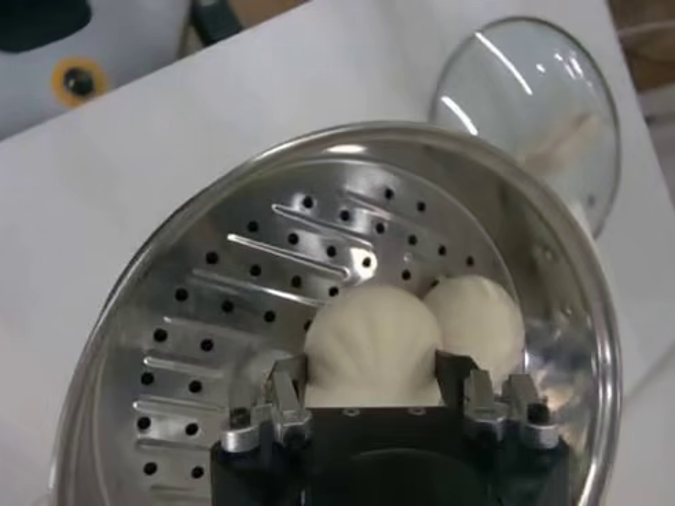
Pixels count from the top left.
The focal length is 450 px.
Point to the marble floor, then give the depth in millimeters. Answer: I can't tell, because I don't see any marble floor.
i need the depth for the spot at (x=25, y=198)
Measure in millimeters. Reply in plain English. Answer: About 341 millimeters.
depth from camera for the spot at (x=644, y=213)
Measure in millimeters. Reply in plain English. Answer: That's 596 millimeters.
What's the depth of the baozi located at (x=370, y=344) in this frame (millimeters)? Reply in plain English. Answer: It's roughly 228 millimeters from the lens.
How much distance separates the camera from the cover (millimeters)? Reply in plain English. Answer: Around 514 millimeters.
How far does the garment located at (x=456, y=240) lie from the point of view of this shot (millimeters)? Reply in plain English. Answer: I can't find the garment in this picture.
